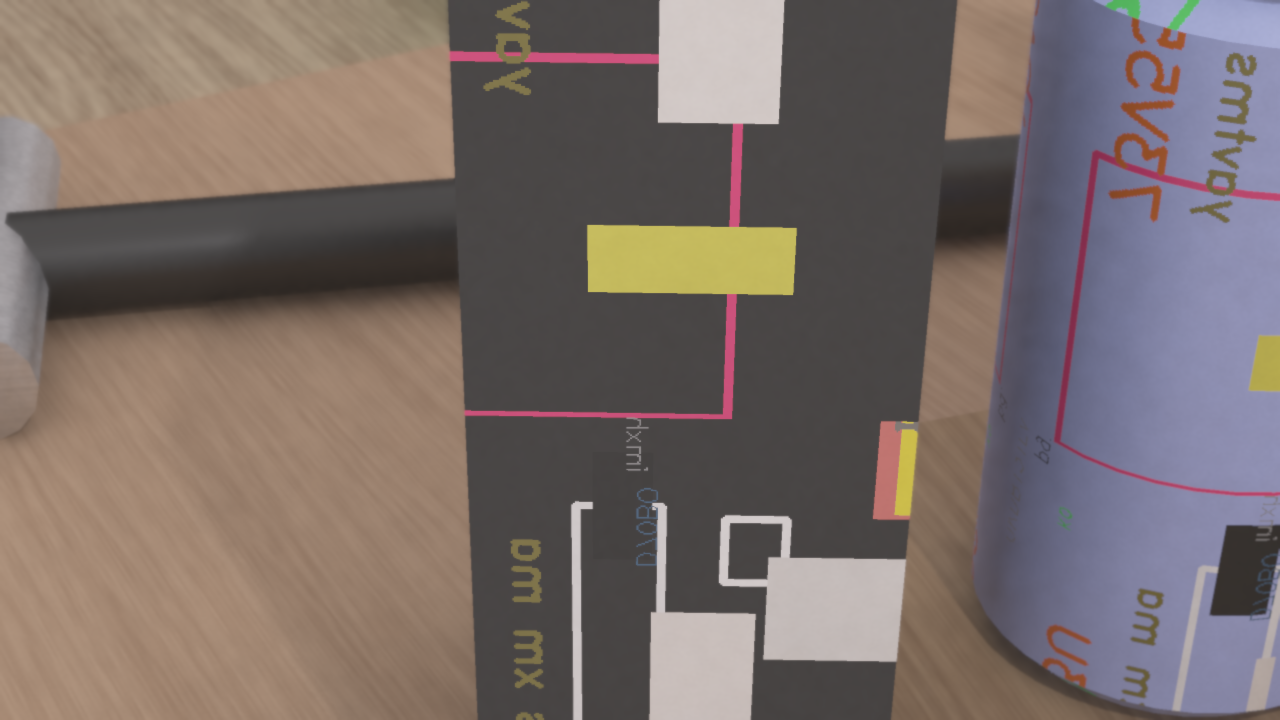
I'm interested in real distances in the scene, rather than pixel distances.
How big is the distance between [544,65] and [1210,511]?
0.499ft

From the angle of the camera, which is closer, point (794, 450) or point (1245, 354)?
point (794, 450)

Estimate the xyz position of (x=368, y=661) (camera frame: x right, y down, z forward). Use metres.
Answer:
(-0.050, 0.055, 0.380)

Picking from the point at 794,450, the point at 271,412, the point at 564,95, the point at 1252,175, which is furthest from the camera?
the point at 271,412

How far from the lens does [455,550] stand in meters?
0.409

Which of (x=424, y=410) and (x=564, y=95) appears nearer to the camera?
(x=564, y=95)

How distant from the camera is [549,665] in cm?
29.3

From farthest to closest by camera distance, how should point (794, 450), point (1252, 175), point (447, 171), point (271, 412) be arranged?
point (447, 171) > point (271, 412) > point (1252, 175) > point (794, 450)

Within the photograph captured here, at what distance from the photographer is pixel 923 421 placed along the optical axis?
45.1 cm

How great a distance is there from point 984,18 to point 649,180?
42.1 centimetres

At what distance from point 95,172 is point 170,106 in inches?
1.75

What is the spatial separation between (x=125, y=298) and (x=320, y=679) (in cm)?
13.9

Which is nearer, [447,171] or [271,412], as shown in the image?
[271,412]

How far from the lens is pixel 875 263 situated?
25.9 cm

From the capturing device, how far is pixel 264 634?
38.6 centimetres

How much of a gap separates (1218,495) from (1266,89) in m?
0.071

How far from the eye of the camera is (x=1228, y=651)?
0.353 meters

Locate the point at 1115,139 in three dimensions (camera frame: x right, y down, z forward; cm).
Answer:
(7.3, -3.4, 31.7)

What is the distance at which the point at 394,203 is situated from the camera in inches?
19.10

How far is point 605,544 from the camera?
28.2cm

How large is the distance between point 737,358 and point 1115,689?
132 mm

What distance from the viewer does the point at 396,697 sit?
0.371 meters

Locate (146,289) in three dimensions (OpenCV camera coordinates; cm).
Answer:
(-11.4, -1.6, 47.7)
